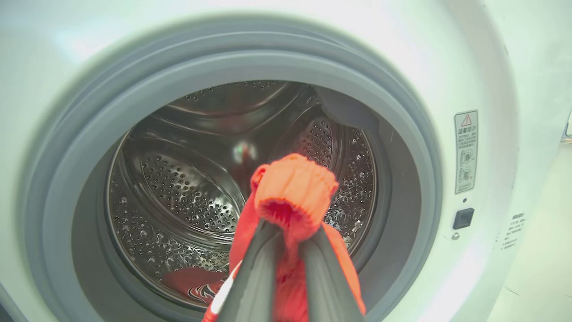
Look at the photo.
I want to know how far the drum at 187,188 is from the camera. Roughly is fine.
about 47 cm
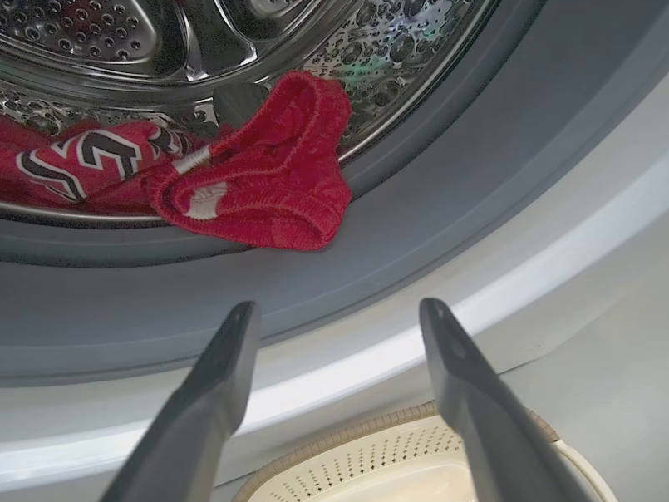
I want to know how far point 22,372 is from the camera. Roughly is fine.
about 15 cm
